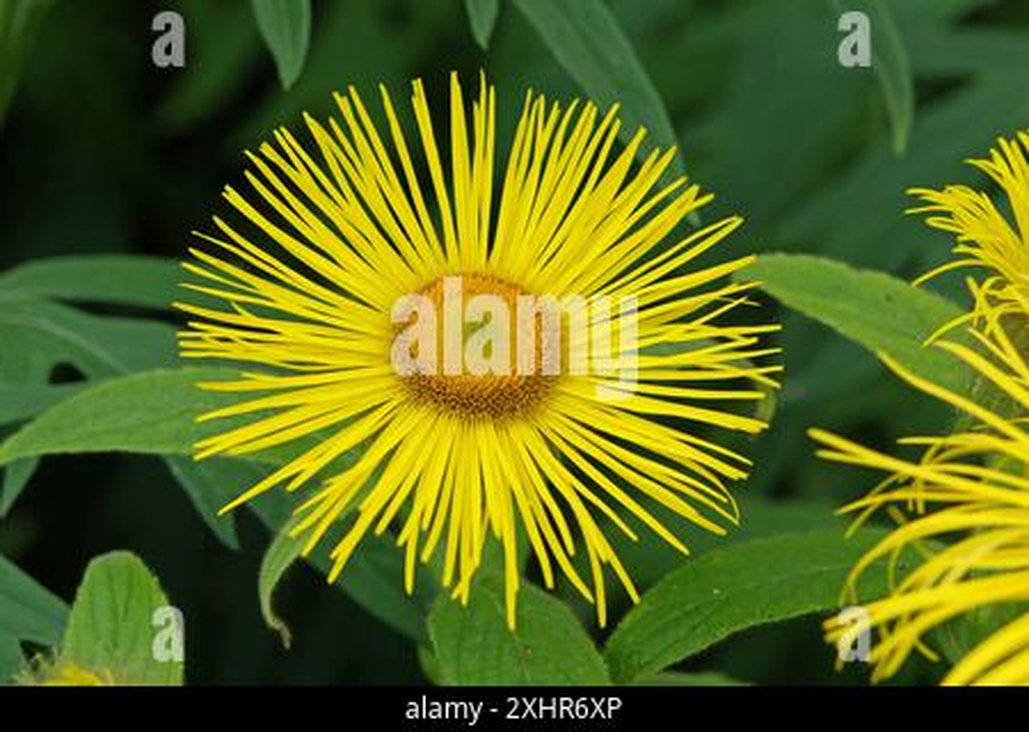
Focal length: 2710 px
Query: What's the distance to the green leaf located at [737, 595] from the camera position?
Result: 14.3 in.
